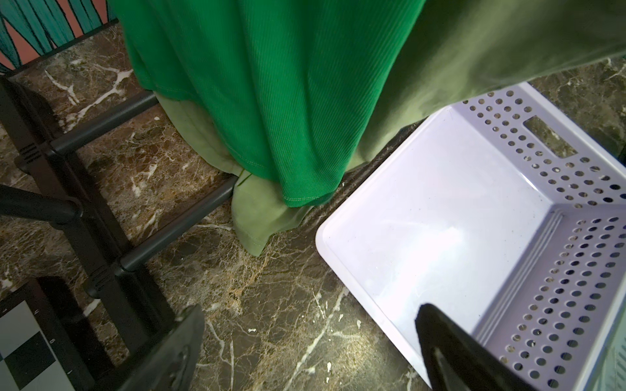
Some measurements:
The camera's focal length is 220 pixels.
required lateral move for the checkered board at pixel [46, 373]:
Left.
the checkered board vertical alignment error from the gripper axis, hand camera:
Down: 14.6 centimetres.
the checkered board depth from viewpoint:
20.3 centimetres.
